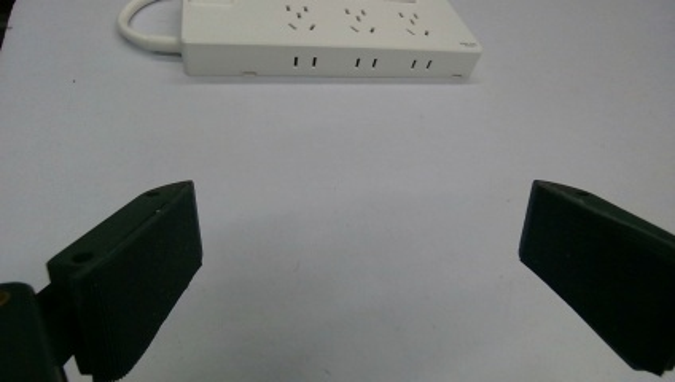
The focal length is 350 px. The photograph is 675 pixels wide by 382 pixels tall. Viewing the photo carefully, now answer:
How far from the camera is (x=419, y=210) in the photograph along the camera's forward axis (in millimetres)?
193

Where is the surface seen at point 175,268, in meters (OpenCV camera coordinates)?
(-0.038, 0.018, 0.081)

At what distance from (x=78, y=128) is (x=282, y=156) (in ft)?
0.358

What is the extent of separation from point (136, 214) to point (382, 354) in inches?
4.53

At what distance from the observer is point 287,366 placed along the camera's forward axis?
0.137 m

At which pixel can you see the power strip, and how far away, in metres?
(325, 38), 0.231 metres

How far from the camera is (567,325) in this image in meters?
0.169

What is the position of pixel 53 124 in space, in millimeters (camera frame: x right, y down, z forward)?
(-151, -35, 182)

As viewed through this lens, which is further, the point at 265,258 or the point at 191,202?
the point at 265,258

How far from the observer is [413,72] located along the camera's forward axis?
260 millimetres

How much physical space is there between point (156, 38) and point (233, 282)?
0.554 feet

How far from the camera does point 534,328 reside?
0.542 feet

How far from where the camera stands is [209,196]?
17.5 cm

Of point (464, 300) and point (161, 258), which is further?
point (464, 300)

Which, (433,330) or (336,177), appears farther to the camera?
(336,177)

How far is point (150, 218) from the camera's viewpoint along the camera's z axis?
0.241ft

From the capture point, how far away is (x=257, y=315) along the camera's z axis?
5.75 inches

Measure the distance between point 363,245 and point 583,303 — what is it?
106mm
